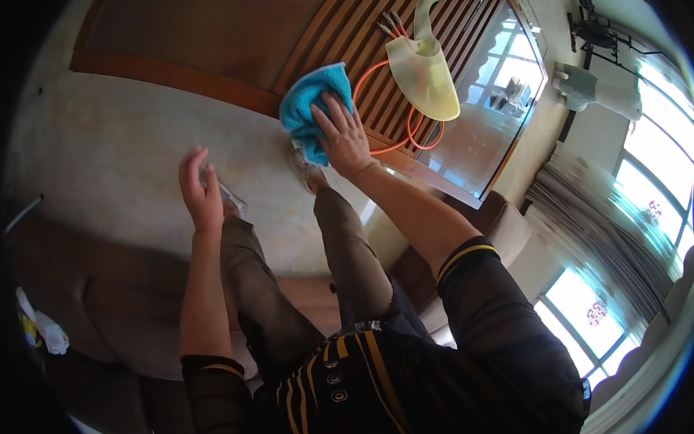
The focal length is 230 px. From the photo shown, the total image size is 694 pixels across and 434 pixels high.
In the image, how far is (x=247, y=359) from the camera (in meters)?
0.42

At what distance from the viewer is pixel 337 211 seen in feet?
2.10

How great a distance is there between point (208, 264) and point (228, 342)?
0.437ft

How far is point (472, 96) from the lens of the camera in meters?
2.85

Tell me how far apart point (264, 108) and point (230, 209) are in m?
0.54

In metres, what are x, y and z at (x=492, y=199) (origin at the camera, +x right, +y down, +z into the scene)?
(0.765, -0.088, 1.050)

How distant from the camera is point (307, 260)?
4.027ft

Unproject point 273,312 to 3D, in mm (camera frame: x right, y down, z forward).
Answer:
(-170, 219, 481)

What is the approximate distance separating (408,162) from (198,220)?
469 millimetres

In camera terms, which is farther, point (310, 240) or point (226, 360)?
point (310, 240)

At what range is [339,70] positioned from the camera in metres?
0.34

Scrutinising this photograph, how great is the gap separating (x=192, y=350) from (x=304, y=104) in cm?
42.3

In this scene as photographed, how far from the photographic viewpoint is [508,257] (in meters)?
1.29

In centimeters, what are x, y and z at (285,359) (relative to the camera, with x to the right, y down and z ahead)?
(-13.6, 30.7, 42.1)

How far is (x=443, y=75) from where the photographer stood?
39.7 centimetres

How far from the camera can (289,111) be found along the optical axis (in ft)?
1.09

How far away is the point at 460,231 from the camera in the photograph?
27.4 centimetres

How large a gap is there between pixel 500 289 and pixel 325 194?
0.67 metres

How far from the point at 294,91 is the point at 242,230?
0.52 meters
